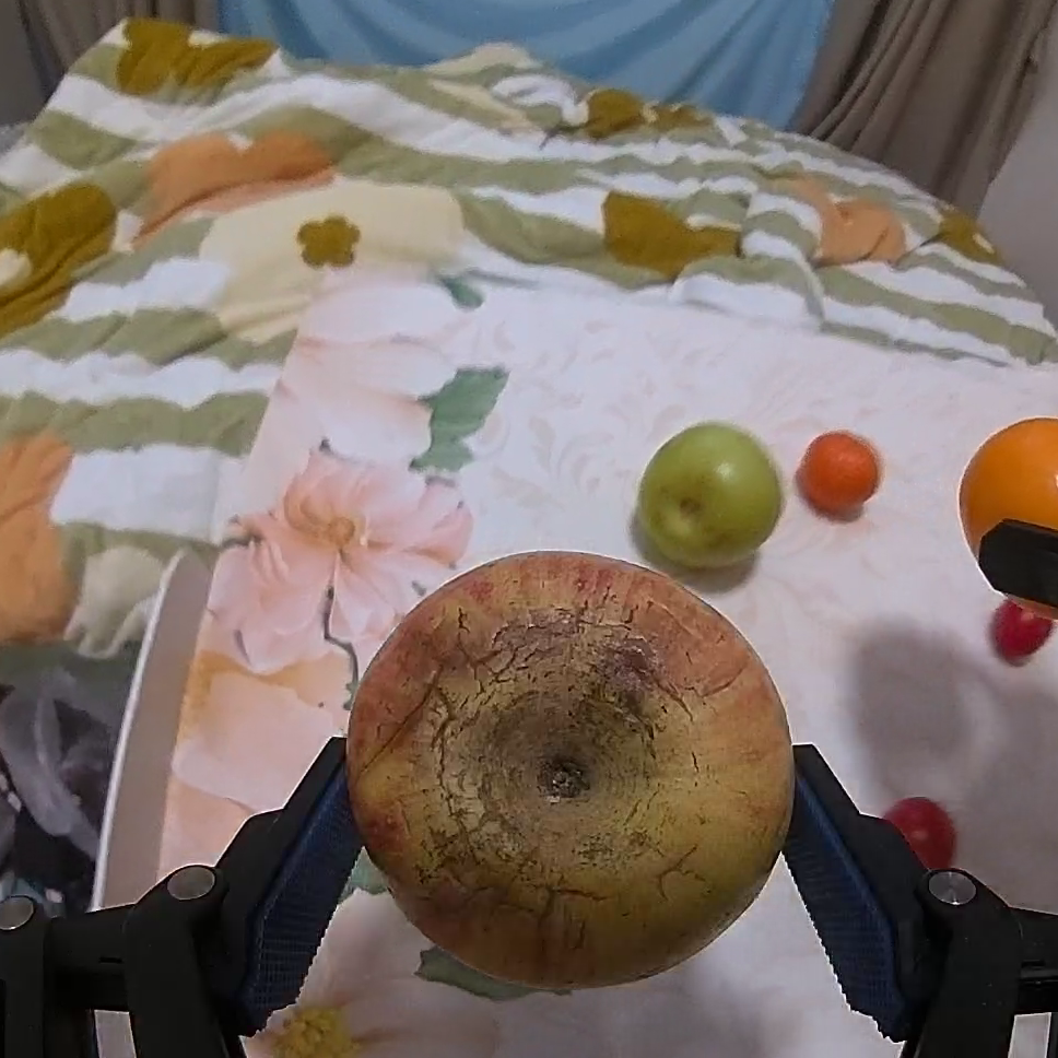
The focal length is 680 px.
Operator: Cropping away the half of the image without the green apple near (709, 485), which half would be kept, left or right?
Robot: right
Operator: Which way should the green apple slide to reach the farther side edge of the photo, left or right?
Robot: left
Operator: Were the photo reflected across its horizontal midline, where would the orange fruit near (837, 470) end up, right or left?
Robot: right
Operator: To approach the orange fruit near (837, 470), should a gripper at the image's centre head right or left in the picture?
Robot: right
